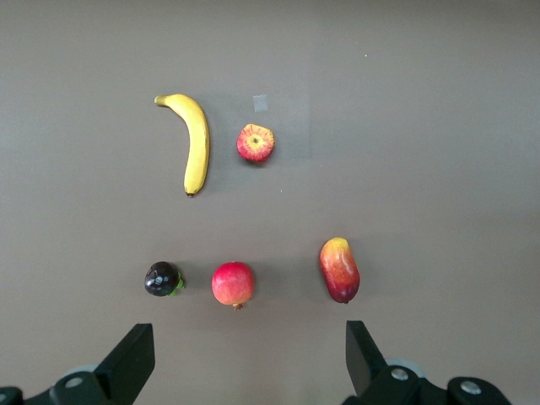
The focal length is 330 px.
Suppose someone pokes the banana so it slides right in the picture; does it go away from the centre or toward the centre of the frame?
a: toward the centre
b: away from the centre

a

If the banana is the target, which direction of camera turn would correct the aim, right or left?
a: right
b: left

b

